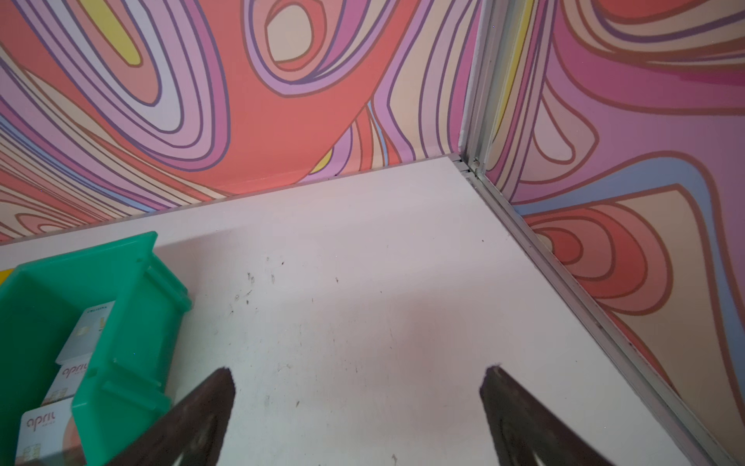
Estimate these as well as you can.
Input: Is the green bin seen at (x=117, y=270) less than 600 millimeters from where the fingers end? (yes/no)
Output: yes
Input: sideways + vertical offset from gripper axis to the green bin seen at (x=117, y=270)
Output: left: 228 millimeters and down: 56 millimeters
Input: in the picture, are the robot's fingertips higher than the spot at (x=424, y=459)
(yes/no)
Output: yes
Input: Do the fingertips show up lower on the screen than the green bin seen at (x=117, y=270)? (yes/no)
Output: yes
